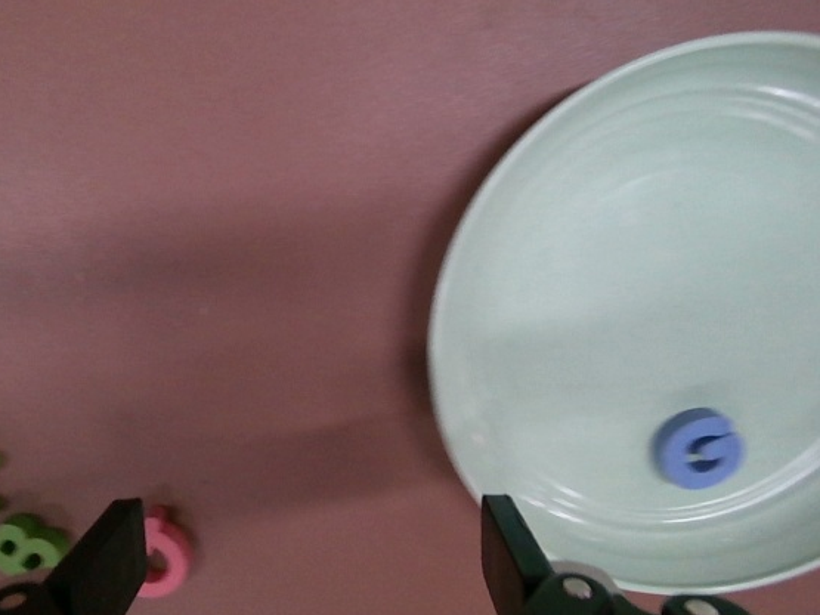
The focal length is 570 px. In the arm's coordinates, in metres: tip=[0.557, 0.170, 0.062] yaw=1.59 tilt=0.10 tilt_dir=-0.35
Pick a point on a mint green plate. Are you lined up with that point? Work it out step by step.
Mint green plate: pixel (631, 277)
Going straight down, the gripper lands at: (327, 413)
Gap right in the picture ≈ 0.115 m
Gap up in the picture ≈ 0.054 m
Picture right, in the arm's axes = (cos(yaw), sin(yaw)) = (cos(1.59), sin(1.59)) = (-0.019, 1.000)
Picture up, in the arm's axes = (-sin(yaw), cos(yaw)) = (-1.000, -0.019)
Move = gap right × picture right + gap up × picture up = 0.115 × (-0.019, 1.000) + 0.054 × (-1.000, -0.019) = (-0.056, 0.114) m
Goal = tip + move = (0.557, 0.170) + (-0.056, 0.114) = (0.501, 0.284) m
Length of the move = √((-0.056)² + 0.114²) = 0.127 m
Lined up (within 0.02 m)? 0.127 ≥ 0.02, so no
